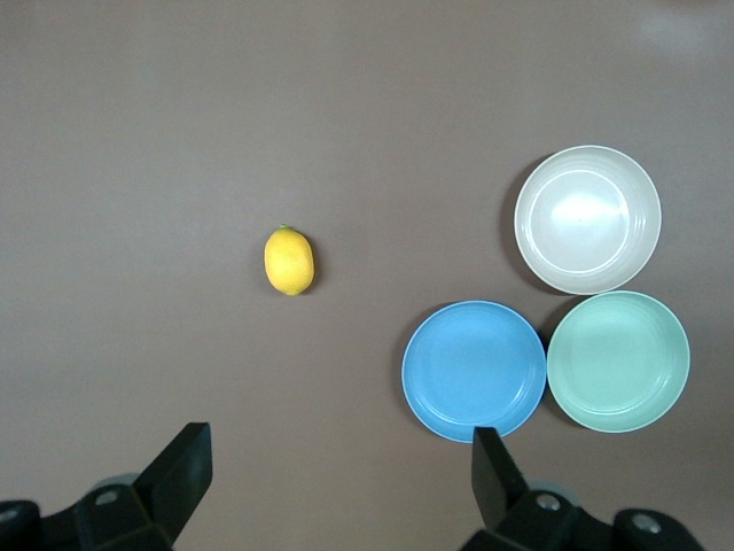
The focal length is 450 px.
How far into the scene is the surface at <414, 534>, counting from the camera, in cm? 64.8 centimeters
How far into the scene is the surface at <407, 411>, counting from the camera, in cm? 63.4 centimeters
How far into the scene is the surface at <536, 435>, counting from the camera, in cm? 63.5 centimeters
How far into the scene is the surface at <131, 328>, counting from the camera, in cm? 62.4 centimeters
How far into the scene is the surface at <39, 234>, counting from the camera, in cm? 61.3 centimeters
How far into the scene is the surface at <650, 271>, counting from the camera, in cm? 61.7 centimeters
